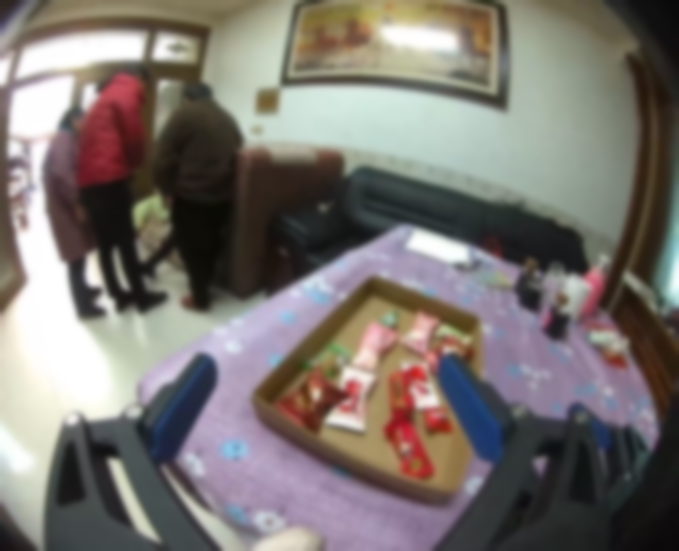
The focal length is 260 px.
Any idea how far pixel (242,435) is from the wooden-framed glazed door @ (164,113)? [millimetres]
Roughly 3234 millimeters.
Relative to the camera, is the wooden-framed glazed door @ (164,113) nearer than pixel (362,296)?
nope
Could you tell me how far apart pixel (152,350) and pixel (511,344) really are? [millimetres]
Close to 1466 millimeters.
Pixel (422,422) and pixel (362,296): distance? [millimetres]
Best guess: 225 millimeters.
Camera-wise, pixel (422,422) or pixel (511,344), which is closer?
It looks like pixel (422,422) is nearer.
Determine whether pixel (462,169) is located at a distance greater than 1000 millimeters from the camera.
yep
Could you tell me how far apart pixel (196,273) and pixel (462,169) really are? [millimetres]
It comes to 1786 millimeters.
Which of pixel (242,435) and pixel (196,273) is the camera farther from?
Pixel (196,273) is more distant.
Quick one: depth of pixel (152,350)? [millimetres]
1116 millimeters or so.
